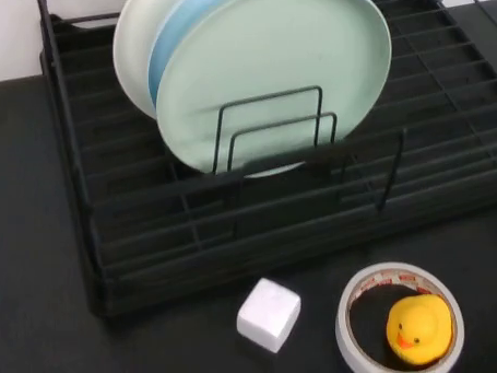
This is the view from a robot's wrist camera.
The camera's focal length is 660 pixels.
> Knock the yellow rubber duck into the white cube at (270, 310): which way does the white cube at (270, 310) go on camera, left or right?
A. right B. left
B
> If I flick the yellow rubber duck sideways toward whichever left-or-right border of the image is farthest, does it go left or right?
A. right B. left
B
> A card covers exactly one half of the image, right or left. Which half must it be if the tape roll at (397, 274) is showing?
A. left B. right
A
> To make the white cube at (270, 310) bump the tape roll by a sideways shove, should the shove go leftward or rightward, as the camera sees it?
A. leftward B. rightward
B
